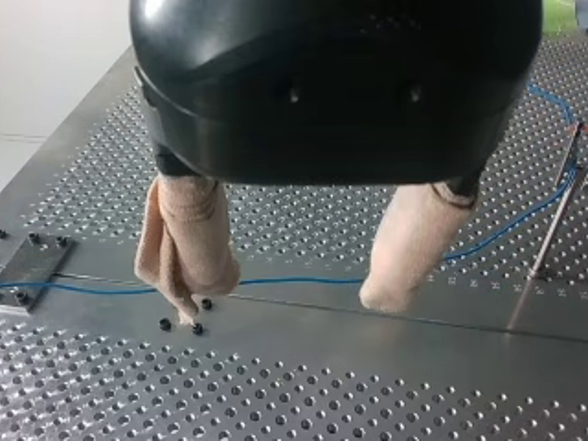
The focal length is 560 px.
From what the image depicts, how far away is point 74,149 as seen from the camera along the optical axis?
717 mm

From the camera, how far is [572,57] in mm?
930

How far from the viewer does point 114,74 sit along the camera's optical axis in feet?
2.889

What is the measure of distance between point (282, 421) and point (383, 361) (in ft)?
0.336

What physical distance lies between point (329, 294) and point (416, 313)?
80mm

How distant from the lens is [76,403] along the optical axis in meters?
0.436

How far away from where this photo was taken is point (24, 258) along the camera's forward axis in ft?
1.829

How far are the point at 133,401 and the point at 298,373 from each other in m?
0.135

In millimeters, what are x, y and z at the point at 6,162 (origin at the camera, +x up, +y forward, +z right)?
(194, 1852, -965)

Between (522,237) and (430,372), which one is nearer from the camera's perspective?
(430,372)

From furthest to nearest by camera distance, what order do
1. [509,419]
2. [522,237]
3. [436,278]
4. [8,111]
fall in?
[8,111]
[522,237]
[436,278]
[509,419]

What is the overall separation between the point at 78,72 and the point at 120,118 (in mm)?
1099

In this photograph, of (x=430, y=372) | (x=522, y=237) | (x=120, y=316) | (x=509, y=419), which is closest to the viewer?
(x=509, y=419)

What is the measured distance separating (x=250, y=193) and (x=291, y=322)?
198 mm

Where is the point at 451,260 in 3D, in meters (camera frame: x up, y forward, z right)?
(-0.040, 0.567, 0.158)

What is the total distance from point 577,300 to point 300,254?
263 mm

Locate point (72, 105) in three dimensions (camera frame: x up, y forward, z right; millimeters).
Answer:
(375, 1817, -724)

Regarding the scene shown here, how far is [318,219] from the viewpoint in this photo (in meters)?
0.615

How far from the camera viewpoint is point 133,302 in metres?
0.519

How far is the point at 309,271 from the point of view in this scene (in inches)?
21.79

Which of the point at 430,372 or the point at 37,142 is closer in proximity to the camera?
the point at 430,372

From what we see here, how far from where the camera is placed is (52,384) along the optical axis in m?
0.449

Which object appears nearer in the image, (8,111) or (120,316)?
(120,316)
